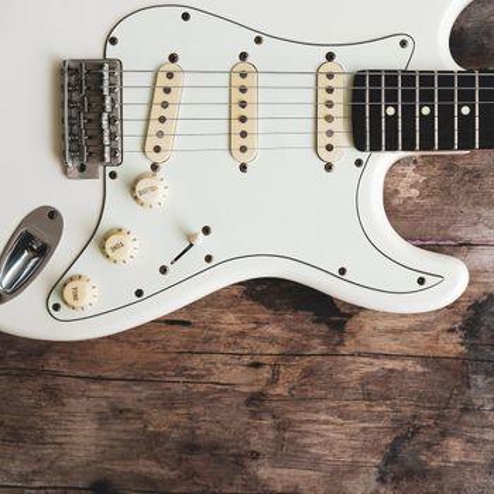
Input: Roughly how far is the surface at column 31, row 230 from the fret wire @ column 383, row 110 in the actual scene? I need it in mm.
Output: 259 mm
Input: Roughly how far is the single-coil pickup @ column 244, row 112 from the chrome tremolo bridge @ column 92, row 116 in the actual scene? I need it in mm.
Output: 106 mm
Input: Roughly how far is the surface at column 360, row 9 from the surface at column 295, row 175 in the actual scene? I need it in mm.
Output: 125 mm
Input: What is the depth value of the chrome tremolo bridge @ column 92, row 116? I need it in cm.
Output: 79.7 cm
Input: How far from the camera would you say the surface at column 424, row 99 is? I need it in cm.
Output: 80.1 cm
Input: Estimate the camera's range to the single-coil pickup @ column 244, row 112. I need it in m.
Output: 0.802 m
